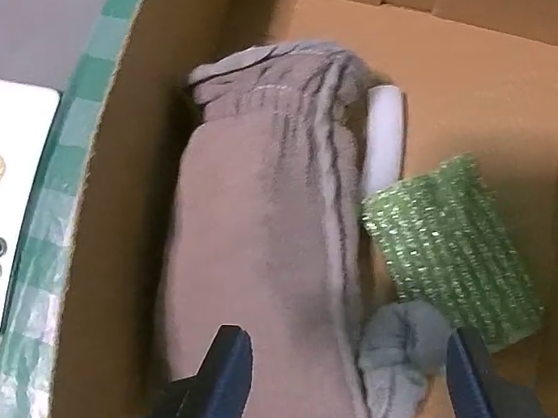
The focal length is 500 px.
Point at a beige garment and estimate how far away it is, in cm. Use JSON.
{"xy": [265, 213], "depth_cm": 20.5}
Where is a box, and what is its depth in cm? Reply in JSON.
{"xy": [521, 30], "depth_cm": 29.0}
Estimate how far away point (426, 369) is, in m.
0.220
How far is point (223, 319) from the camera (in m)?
0.209
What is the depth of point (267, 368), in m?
0.214
